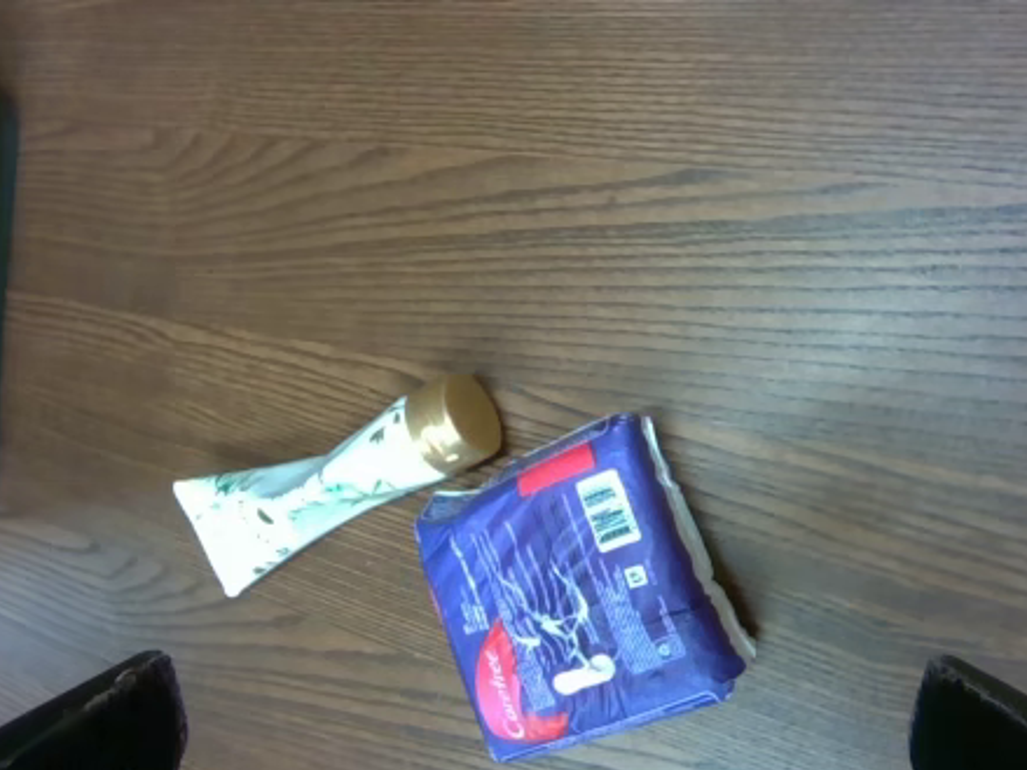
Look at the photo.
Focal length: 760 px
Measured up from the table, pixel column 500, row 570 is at 6.1 centimetres.
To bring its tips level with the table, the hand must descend 28.4 centimetres.
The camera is 37.1 centimetres above the table.
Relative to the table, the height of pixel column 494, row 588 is 6.1 centimetres.
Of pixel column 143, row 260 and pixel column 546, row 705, pixel column 143, row 260 is lower.
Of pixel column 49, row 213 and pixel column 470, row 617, pixel column 470, row 617 is higher.
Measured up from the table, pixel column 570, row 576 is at 6.2 centimetres.
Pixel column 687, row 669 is 5.5 centimetres above the table.
